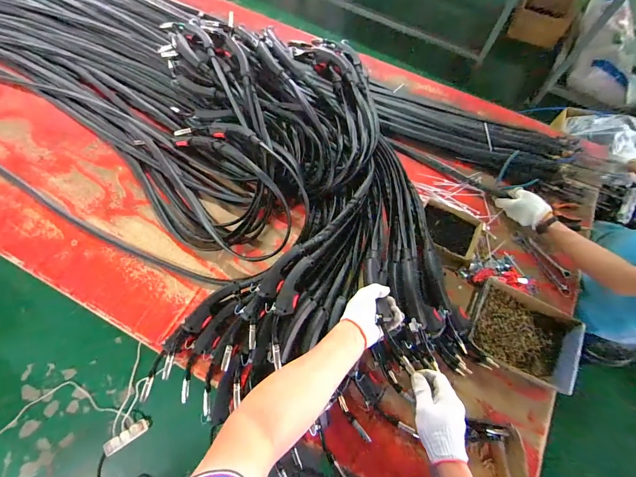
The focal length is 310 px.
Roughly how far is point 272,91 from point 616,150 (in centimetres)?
130.1

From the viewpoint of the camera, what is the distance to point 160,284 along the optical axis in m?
0.859

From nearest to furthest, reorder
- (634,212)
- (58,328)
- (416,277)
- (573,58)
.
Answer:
(416,277)
(634,212)
(58,328)
(573,58)

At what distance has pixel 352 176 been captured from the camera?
91.1 centimetres

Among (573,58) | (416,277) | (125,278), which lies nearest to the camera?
(416,277)

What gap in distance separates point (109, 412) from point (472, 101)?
6.480 feet

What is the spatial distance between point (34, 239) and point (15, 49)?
2.760 ft

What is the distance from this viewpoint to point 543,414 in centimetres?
74.8

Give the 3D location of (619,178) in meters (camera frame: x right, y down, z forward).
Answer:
(1.082, -0.215, 1.119)

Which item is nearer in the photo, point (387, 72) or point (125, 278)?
point (125, 278)

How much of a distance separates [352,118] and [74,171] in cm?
87.9

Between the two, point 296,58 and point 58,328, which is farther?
point 58,328

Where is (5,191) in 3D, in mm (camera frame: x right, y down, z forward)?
(-942, -141, 942)

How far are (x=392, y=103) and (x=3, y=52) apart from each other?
4.766ft

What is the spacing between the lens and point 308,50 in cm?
111.9

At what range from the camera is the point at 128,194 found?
94.8cm

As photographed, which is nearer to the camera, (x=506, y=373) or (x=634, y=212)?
(x=506, y=373)

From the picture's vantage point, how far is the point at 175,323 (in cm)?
81.0

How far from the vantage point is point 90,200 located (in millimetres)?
942

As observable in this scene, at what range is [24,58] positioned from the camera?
1.161 m

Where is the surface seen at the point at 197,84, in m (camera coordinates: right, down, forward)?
(-0.399, -0.509, 1.035)

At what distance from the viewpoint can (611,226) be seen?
0.979 meters

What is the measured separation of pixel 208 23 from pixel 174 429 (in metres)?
1.672
